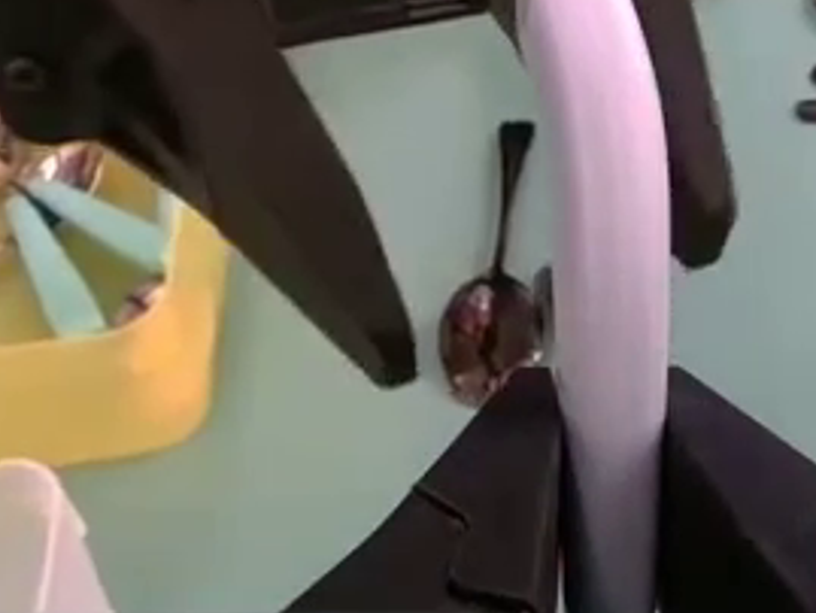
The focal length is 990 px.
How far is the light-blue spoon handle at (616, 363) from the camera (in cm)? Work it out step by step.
Actual size ~ 1.1 cm
Endpoints: (550, 369), (668, 360)
Apparent size = sqrt((668 - 550)**2 + (369 - 360)**2) = 118 px
Depth = focal length * actual size / apparent size = 990 * 1.1 / 118 = 9.2 cm
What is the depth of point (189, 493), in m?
0.333
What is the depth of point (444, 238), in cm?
42.0
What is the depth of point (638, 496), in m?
0.089
